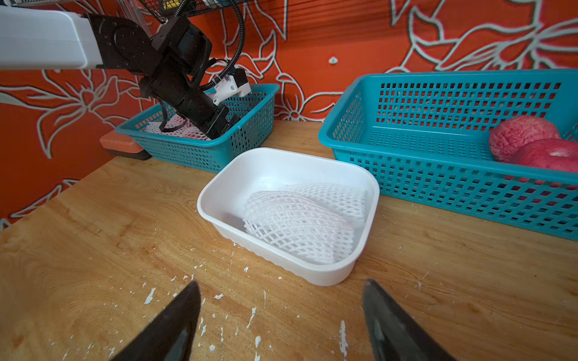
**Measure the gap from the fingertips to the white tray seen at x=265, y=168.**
roughly 31.6 centimetres

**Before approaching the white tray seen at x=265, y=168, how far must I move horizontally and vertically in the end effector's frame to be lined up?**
left 3.7 centimetres, then down 8.0 centimetres

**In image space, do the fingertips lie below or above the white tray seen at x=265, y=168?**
below

